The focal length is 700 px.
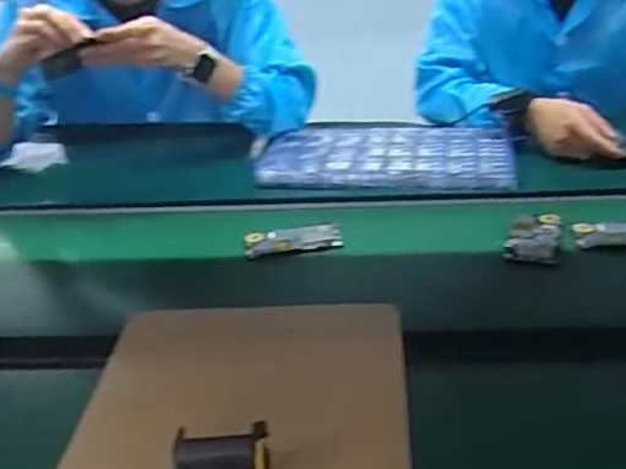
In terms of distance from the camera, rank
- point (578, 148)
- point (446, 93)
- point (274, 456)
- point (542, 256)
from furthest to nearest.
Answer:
1. point (446, 93)
2. point (578, 148)
3. point (542, 256)
4. point (274, 456)

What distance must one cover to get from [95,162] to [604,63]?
968 millimetres

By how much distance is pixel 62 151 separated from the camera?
1.31m

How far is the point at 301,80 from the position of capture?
1.24m

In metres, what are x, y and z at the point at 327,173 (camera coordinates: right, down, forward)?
(0.022, -0.091, 1.046)

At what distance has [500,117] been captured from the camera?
3.800 ft

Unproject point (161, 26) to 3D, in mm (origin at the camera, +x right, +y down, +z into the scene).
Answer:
(-215, -295, 1006)

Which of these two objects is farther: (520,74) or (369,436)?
(520,74)

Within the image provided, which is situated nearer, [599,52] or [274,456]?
[274,456]

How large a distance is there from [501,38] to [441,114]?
19.0cm

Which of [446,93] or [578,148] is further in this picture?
[446,93]

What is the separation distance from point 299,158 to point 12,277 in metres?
0.56

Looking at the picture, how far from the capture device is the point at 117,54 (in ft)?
3.24

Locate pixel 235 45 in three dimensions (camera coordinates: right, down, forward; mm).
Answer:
(-132, -323, 1204)

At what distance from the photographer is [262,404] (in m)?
0.61

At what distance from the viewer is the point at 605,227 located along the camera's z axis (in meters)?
0.91

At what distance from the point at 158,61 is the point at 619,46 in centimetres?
80.8

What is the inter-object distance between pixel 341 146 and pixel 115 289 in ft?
1.61

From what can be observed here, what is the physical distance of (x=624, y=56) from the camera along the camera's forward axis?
1.26 meters

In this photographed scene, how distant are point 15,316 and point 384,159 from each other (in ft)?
2.36

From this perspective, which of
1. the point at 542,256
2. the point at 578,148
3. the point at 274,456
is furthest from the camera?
the point at 578,148

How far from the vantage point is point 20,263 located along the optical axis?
4.097 ft

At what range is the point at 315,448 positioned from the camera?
0.58 metres
